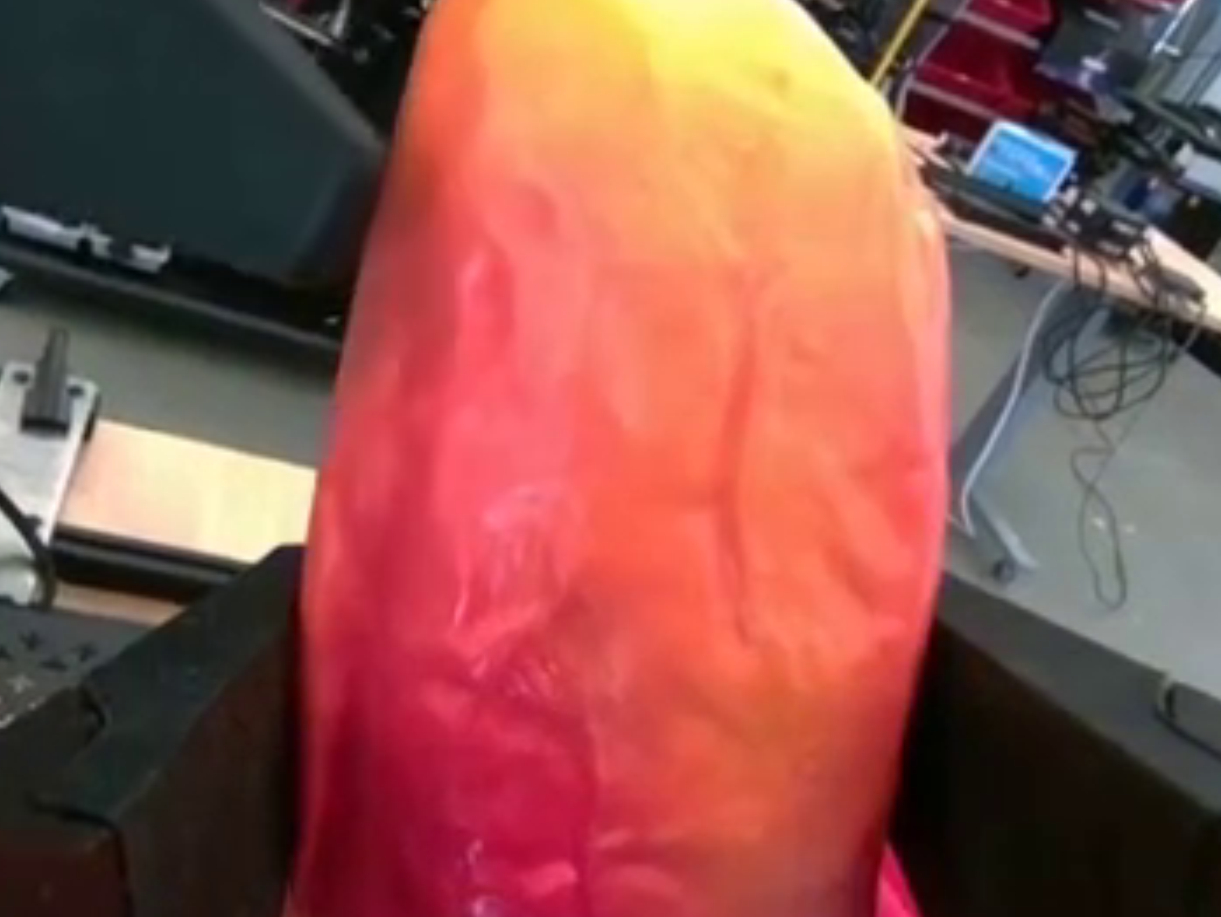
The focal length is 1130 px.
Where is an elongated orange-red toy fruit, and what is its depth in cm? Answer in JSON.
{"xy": [620, 544], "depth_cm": 8.1}
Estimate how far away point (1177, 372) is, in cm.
477.7
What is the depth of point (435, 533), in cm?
8.4
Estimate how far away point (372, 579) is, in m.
0.087
